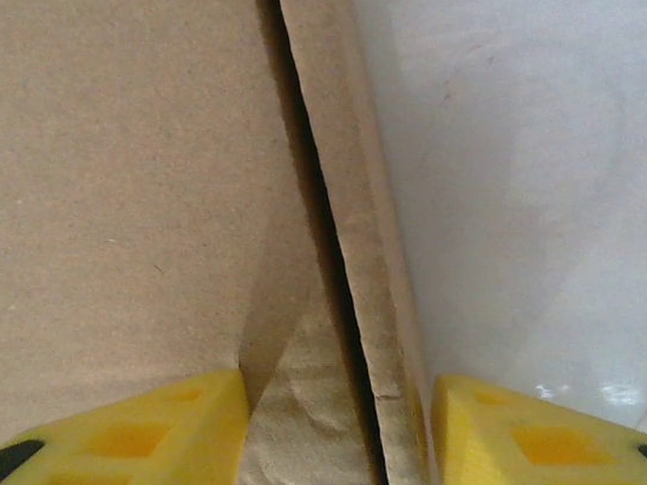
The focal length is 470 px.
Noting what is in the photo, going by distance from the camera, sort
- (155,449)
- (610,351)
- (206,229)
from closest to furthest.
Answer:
1. (155,449)
2. (206,229)
3. (610,351)

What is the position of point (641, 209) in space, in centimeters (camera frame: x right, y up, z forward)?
(7.8, 0.8, 11.1)

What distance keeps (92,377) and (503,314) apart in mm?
107

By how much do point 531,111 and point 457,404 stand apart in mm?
74

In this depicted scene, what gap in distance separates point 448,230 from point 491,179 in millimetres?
17

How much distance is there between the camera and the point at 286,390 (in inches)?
3.91

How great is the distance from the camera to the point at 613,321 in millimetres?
119

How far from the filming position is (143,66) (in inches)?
3.55

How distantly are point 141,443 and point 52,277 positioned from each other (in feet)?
0.191

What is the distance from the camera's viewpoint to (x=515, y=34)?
4.26 inches

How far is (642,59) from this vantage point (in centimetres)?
10.3

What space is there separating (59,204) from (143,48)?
0.042m

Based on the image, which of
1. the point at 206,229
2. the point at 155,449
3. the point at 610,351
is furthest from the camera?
the point at 610,351

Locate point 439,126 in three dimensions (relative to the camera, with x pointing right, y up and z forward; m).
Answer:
(0.030, 0.030, 0.118)

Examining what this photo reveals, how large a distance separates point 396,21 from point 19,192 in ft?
0.329

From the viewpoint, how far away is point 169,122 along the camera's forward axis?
9.2 centimetres

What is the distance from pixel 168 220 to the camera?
9.7 cm

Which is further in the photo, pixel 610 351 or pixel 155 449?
pixel 610 351

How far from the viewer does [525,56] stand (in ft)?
0.357

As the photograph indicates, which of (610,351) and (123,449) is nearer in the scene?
(123,449)

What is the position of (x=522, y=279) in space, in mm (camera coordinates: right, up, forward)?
(53, -10, 123)

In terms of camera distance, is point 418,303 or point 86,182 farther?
point 418,303

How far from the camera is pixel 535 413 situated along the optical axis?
73mm
